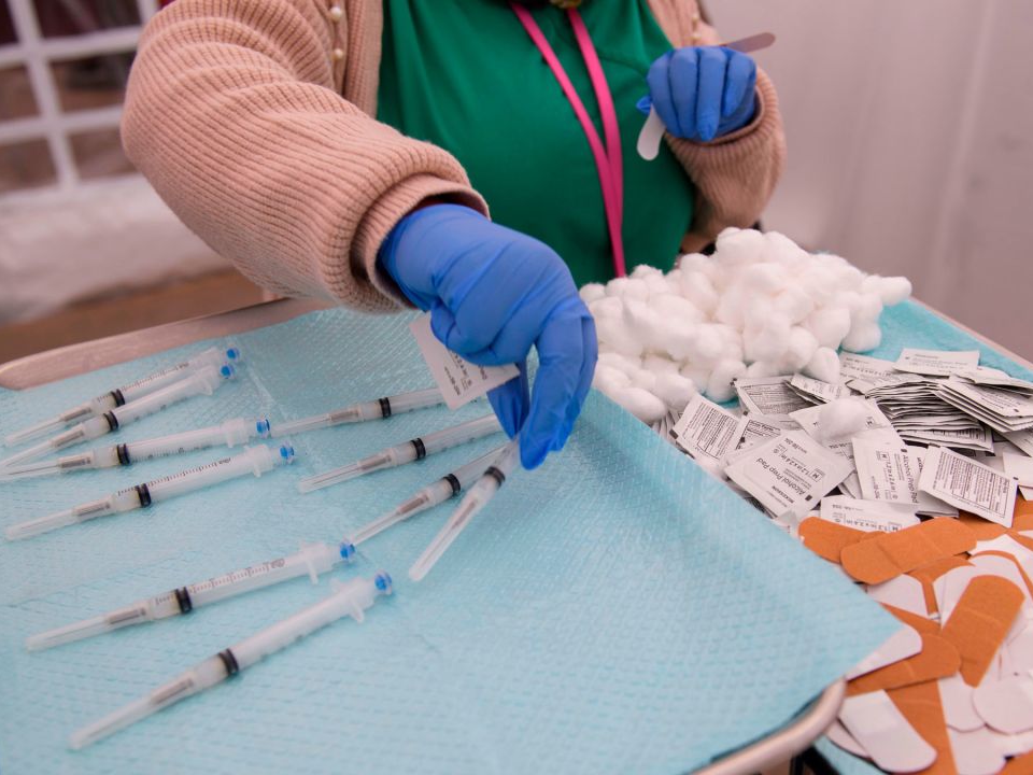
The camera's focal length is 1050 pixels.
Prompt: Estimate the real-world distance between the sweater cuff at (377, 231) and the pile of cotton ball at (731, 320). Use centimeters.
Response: 24.6 centimeters

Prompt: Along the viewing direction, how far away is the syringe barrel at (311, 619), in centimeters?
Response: 47.9 centimeters

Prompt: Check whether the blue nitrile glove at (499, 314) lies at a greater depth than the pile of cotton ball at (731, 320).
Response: no

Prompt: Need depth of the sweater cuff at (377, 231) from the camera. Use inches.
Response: 21.2 inches

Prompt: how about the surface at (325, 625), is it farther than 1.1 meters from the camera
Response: no

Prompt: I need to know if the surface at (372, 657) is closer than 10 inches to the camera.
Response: no

